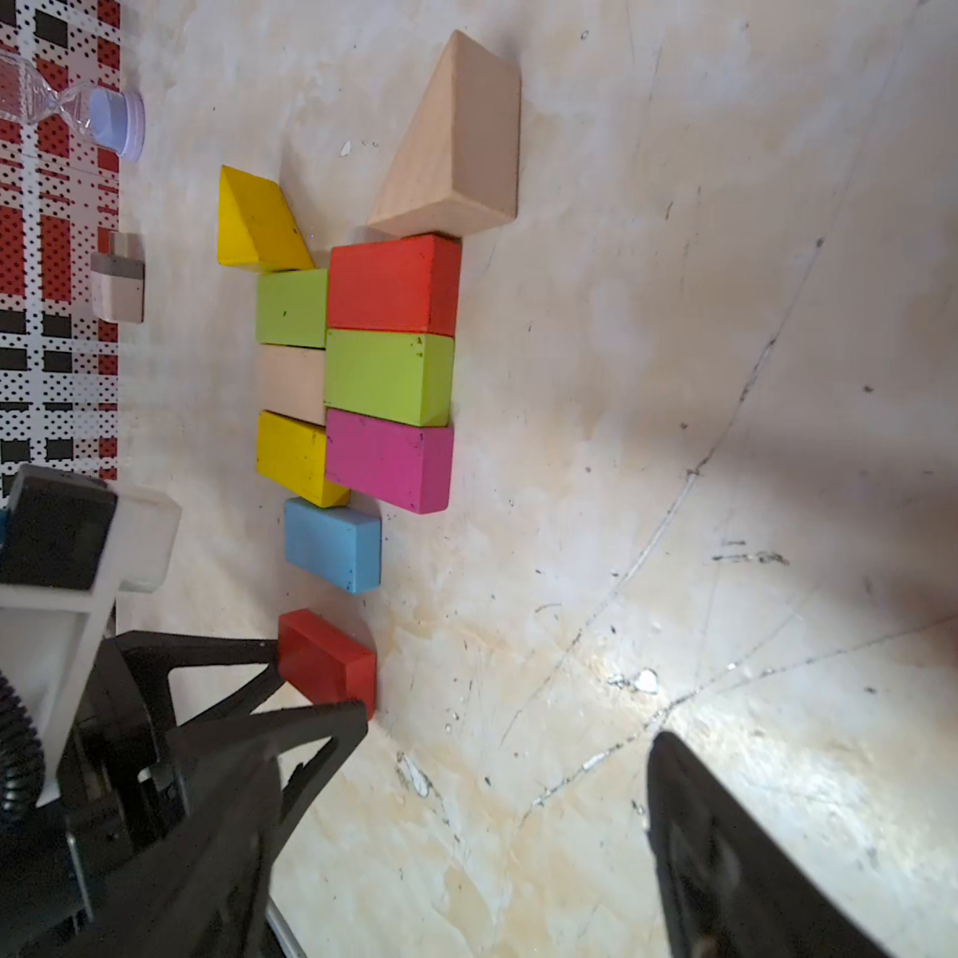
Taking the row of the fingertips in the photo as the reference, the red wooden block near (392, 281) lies above it.
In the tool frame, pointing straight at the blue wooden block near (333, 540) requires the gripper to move down.
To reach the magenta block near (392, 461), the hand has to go left.
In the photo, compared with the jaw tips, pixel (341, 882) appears lower.
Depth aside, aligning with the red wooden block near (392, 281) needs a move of 2.3 cm left and 5.9 cm up.
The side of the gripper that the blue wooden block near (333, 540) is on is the left.
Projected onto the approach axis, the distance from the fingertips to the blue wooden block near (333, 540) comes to 13.1 cm.
